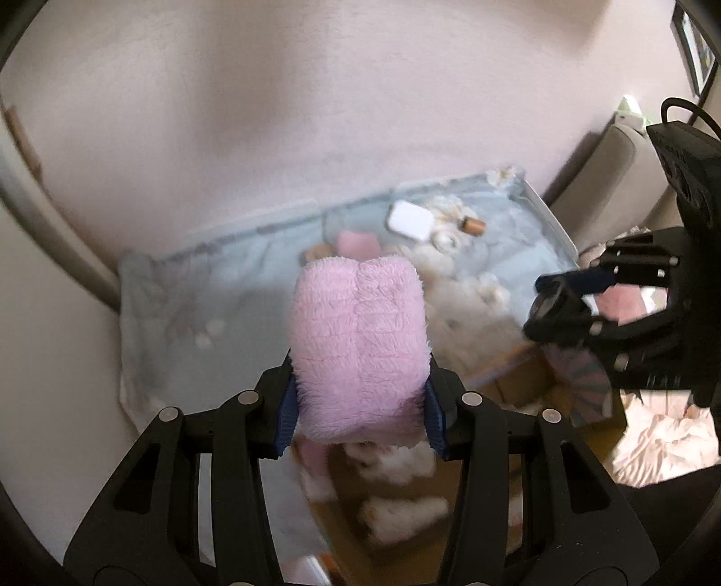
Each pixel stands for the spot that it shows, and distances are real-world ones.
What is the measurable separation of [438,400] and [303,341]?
0.049 m

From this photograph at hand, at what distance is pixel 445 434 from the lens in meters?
0.069

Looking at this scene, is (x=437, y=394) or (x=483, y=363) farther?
(x=483, y=363)

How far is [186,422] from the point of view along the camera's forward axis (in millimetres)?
67

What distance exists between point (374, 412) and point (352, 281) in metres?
0.047

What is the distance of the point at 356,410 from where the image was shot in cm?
9.3

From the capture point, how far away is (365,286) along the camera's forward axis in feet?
0.318

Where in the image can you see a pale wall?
(315, 112)

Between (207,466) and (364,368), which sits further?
(207,466)

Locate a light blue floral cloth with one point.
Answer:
[189,306]

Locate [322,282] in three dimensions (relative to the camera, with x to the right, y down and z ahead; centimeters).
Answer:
(-1.3, -0.6, 9.6)

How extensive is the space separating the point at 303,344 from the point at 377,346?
0.025 m

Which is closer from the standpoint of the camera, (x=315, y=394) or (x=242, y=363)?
(x=315, y=394)

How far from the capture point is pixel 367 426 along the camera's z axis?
0.097 m

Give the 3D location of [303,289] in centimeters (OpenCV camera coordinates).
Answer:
(-2.0, -0.3, 9.7)

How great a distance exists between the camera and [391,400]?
0.093m

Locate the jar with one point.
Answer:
(547, 299)

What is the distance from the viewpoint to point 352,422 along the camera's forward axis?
0.095m

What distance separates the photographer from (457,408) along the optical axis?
0.075 meters
